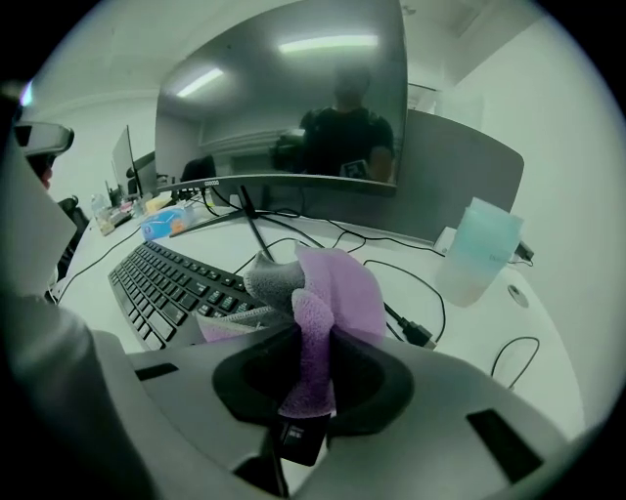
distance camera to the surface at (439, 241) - 0.277m.
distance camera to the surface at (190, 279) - 0.158m.
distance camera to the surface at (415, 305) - 0.178m.
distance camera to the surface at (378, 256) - 0.268m.
